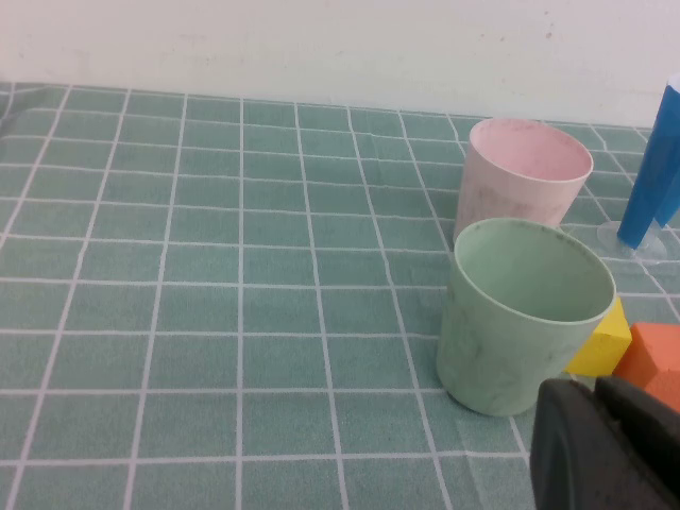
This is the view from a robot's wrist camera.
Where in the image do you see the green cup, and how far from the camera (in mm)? (520, 319), 300 mm
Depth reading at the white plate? no white plate visible
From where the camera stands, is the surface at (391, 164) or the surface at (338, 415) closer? the surface at (338, 415)
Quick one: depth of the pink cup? roughly 402 mm
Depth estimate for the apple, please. not in the image
